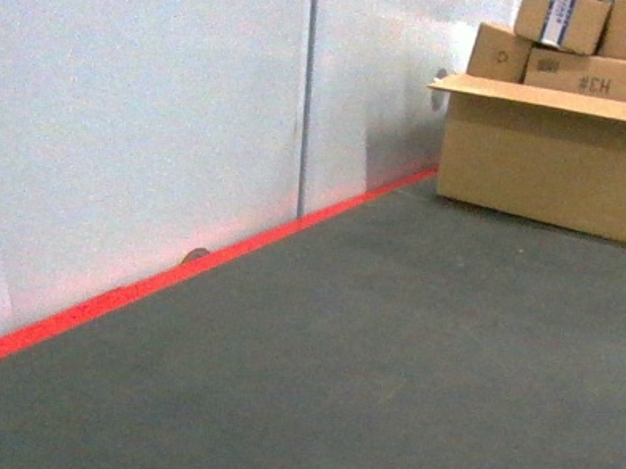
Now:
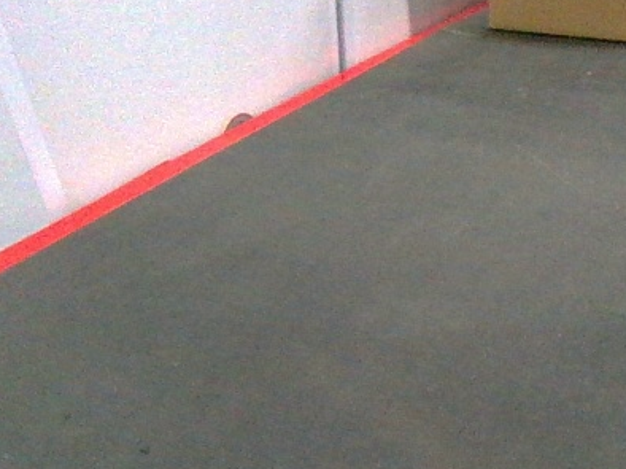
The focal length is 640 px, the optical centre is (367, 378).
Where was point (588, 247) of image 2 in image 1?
[507, 426]
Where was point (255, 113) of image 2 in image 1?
[212, 249]
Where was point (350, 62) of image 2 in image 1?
[307, 211]
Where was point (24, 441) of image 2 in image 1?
out of view
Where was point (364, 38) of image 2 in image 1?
[323, 191]
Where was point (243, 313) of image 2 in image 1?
[176, 462]
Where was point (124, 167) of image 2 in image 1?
[77, 289]
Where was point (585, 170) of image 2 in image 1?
[510, 347]
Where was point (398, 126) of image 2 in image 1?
[345, 280]
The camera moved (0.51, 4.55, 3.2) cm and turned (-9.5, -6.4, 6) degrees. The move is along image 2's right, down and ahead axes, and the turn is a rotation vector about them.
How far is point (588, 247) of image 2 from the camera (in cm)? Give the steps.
Same point in image 1: (507, 426)
Lens distortion: small
Without the rotation = (507, 426) rotated by (9.5, 6.4, -6) degrees = (584, 300)
Shift in y = 300 − 247 = 53 px
Pixels from centre = 300 − 378 = -78 px
Depth = (focal length × move down − pixels from centre × move ahead) ÷ shift = (640 × 4.55 − (-78) × 3.2) ÷ 53 = (2912 − (-249.6)) ÷ 53 = 3161.6 ÷ 53 = 59.7 cm
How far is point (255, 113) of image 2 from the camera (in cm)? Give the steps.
Same point in image 1: (212, 249)
Lens distortion: small
Without the rotation = (212, 249) rotated by (9.5, 6.4, -6) degrees = (262, 152)
Shift in y = 152 − 113 = 39 px
Pixels from centre = 152 − 378 = -226 px
Depth = (focal length × move down − pixels from centre × move ahead) ÷ shift = (640 × 4.55 − (-226) × 3.2) ÷ 39 = (2912 − (-723.2)) ÷ 39 = 3635.2 ÷ 39 = 93.2 cm
